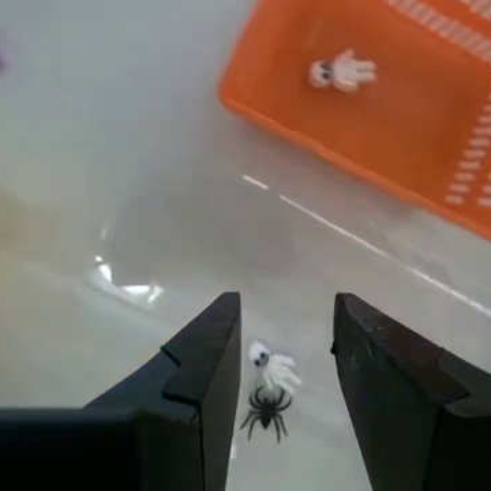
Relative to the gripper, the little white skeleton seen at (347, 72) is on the right.
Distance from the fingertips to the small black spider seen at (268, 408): 16.8 cm.
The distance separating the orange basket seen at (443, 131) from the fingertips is 19.5 cm.
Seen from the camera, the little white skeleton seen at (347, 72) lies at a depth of 23.6 cm.
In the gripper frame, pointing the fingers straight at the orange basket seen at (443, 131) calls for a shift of 9.8 cm to the right and 2.6 cm up.
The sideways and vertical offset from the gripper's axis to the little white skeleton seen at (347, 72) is 3.8 cm to the right and 5.8 cm up.
